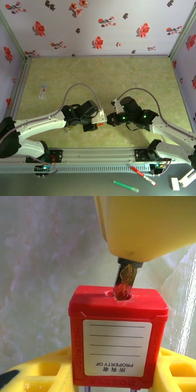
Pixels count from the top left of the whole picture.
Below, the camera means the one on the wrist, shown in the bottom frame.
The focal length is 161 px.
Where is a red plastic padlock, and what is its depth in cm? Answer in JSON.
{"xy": [117, 335], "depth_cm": 6.3}
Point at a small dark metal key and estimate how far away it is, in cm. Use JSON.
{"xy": [123, 279], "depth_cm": 6.3}
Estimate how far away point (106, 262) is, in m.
0.194
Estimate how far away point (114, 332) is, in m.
0.063
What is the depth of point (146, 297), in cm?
6.6
